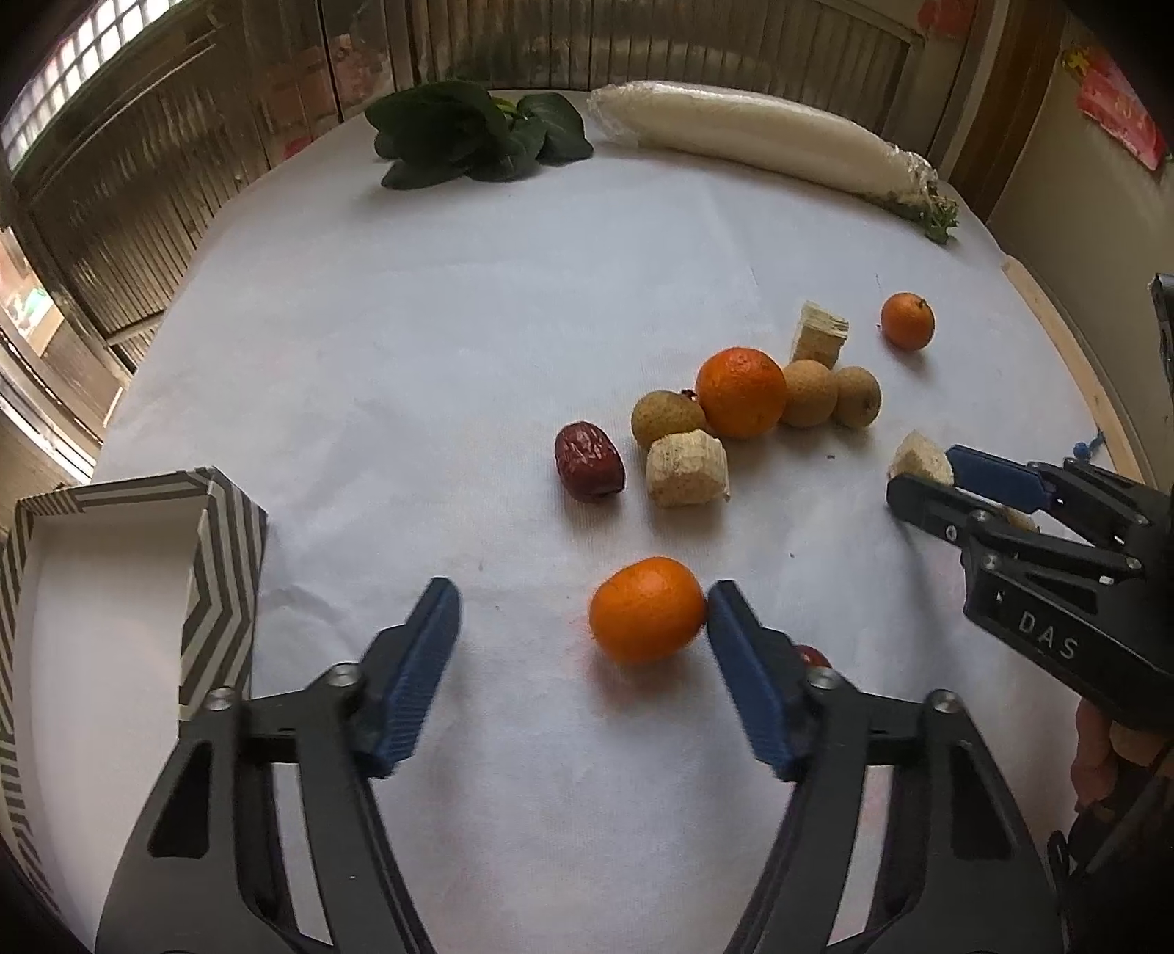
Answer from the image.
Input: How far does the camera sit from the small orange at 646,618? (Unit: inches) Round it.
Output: 4 in
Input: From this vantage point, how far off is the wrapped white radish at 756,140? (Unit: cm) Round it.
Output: 26 cm
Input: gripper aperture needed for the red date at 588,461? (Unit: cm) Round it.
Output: 2 cm
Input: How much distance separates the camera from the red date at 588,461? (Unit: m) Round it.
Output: 0.14 m
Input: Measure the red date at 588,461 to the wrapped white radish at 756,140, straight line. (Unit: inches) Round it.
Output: 12 in
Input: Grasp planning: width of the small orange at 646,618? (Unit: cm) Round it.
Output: 3 cm
